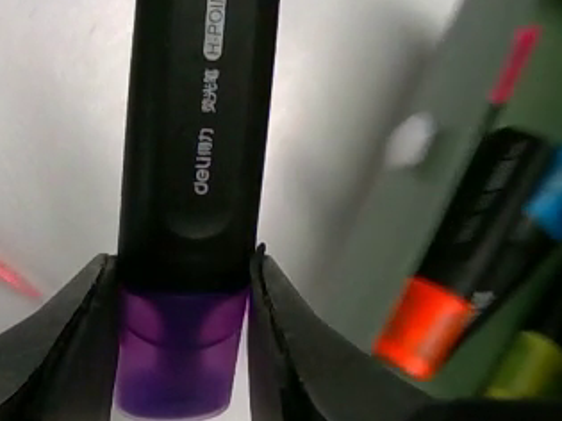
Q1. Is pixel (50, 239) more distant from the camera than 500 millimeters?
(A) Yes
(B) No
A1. B

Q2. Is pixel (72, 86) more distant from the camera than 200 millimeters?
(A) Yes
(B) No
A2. A

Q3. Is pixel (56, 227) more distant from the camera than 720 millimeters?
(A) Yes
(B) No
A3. B

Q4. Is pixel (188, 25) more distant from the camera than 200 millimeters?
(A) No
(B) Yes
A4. A

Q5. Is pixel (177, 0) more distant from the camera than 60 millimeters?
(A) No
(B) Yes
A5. B

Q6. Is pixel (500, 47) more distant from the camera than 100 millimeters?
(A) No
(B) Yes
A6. B

